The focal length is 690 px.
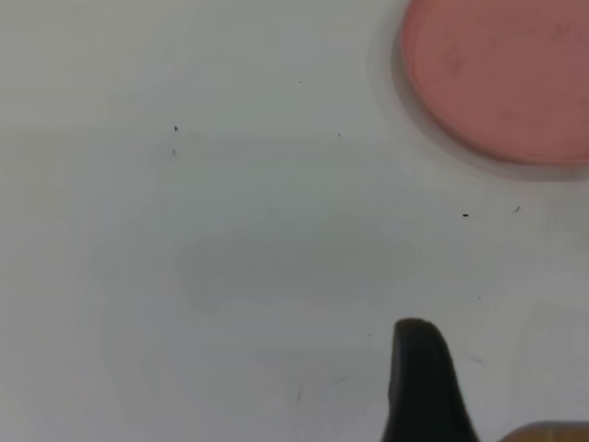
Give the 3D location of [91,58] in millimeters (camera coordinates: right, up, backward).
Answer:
(-154, 124, -527)

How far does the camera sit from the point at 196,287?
448mm

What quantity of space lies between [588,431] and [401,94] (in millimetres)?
256

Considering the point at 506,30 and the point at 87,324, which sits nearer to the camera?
the point at 87,324

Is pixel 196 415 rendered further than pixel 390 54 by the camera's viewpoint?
No

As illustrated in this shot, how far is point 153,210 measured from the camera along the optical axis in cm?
47.2

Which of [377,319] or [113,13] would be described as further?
[113,13]

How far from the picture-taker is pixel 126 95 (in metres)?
0.513

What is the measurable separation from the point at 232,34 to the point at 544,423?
350 mm

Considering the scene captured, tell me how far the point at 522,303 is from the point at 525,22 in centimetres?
22.8

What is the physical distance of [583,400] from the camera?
41.7 centimetres

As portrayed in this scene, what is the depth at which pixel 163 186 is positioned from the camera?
480 millimetres

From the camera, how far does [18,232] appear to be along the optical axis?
46.5 centimetres

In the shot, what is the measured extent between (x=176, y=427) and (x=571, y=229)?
0.283m

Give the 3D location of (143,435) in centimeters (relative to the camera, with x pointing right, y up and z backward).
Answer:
(-8.8, -12.5, -40.9)

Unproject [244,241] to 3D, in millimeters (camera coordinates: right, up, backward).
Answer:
(-34, -14, -462)

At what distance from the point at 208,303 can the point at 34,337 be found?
109mm

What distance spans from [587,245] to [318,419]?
0.210 m

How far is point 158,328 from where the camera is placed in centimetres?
43.6

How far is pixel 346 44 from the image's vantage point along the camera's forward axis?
0.532 m

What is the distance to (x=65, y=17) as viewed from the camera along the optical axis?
0.544 meters
